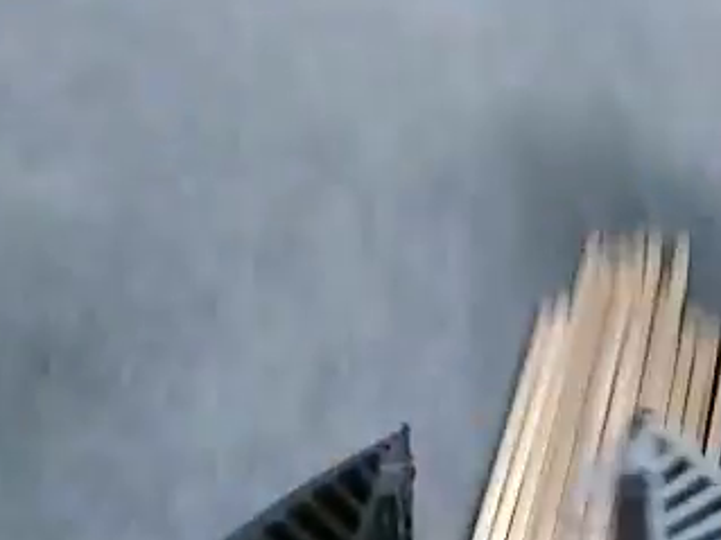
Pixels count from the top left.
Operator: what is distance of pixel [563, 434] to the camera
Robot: Maybe 355 mm.
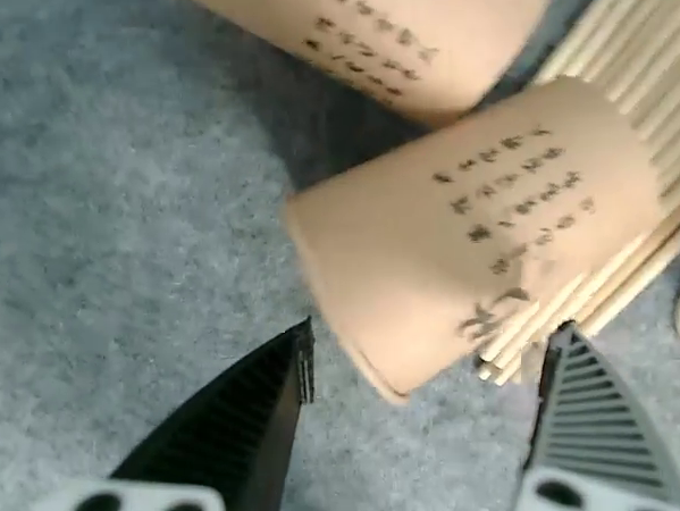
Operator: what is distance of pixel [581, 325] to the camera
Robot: Maybe 194 mm.
